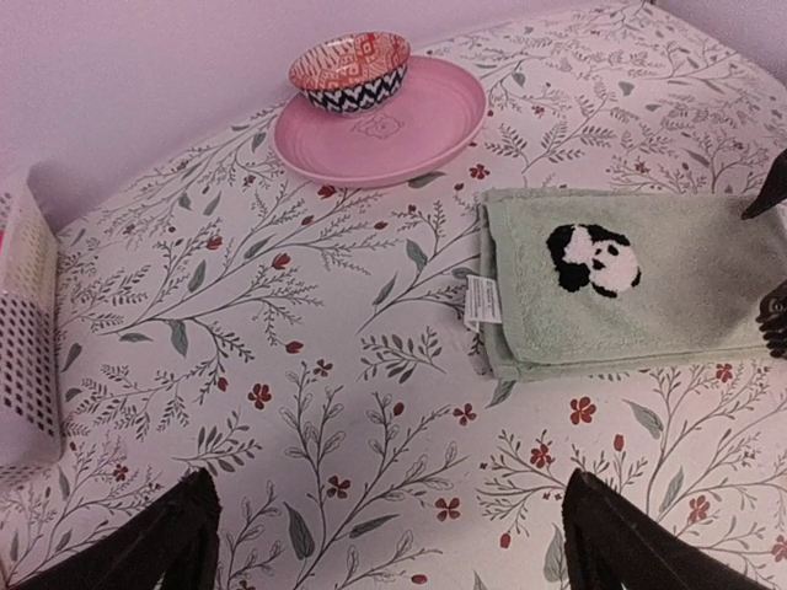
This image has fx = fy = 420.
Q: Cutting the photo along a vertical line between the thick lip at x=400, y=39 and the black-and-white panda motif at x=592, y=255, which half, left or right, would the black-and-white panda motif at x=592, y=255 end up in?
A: Right.
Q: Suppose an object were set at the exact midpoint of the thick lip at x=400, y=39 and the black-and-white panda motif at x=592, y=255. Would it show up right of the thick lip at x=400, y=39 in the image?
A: Yes.
